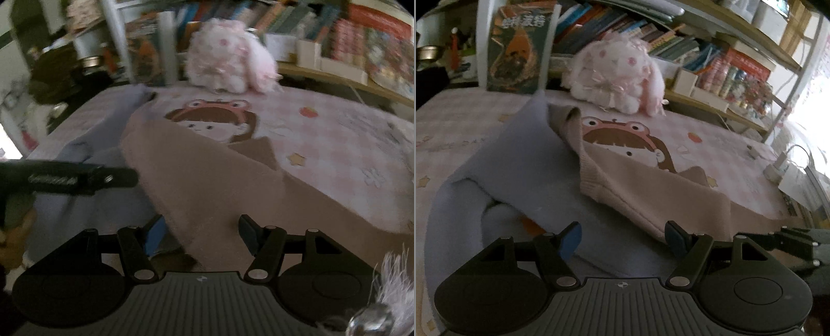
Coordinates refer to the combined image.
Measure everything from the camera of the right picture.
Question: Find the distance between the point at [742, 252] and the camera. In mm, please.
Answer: 72 millimeters

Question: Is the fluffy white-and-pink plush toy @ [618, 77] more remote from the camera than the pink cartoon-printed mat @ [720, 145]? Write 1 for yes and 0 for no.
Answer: 0

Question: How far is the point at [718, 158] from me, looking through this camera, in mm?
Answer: 394 millimeters

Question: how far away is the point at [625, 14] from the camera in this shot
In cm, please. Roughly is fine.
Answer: 37 centimeters

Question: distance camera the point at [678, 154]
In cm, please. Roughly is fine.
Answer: 36 centimeters

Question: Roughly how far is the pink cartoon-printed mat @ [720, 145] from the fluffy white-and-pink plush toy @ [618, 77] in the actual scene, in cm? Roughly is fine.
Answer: 30 centimeters

